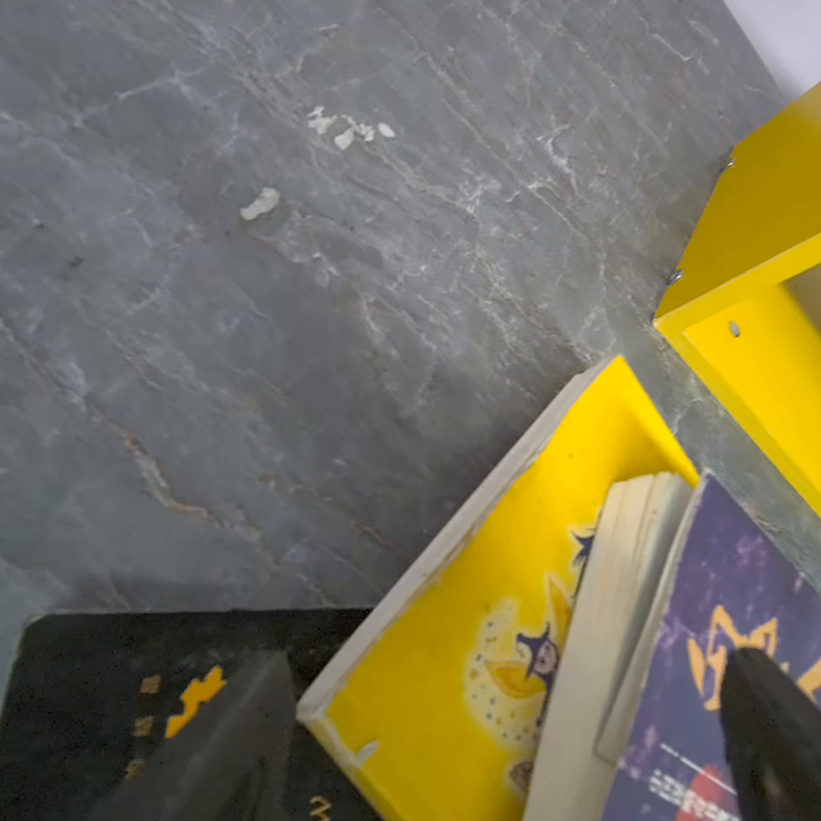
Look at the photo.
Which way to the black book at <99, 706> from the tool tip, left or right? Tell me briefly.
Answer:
Left, judging by the image.
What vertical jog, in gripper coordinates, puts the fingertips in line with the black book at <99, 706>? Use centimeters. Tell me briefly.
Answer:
It's 3.4 centimetres down.
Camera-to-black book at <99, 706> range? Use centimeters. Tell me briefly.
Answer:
The depth is 12.8 centimetres.
